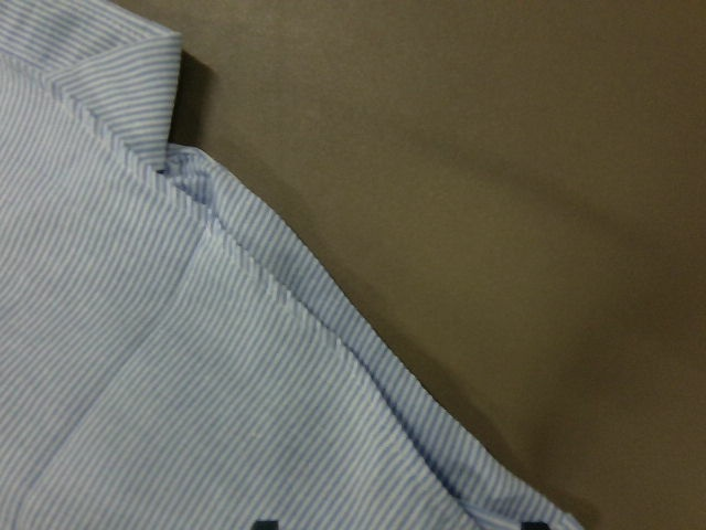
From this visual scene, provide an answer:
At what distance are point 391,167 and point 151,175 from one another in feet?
0.267

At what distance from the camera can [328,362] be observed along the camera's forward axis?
162 millimetres

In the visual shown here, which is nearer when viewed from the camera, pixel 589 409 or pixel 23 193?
pixel 589 409

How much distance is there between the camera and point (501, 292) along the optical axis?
6.31 inches

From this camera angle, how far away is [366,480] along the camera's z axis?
0.154m

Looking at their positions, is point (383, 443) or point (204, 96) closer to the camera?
point (383, 443)

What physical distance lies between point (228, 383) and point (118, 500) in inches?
2.01

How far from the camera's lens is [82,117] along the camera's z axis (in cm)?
18.3

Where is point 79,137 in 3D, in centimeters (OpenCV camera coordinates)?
(-9.9, -4.5, 18.3)

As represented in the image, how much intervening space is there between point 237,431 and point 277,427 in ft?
0.043

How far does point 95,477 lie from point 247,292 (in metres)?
0.079

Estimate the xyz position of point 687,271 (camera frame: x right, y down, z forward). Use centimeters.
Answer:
(9.8, 0.2, 14.9)

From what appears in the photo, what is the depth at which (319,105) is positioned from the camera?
17.4 centimetres

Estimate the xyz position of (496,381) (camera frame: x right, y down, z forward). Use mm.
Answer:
(45, 37, 160)

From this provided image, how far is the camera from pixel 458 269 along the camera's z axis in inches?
6.42

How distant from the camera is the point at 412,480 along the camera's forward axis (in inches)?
5.94

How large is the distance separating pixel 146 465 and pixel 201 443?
0.020 m

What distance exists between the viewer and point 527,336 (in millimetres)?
158

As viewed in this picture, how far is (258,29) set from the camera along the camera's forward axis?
0.180 metres

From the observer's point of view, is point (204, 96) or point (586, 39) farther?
point (204, 96)

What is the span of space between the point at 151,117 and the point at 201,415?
0.335 feet
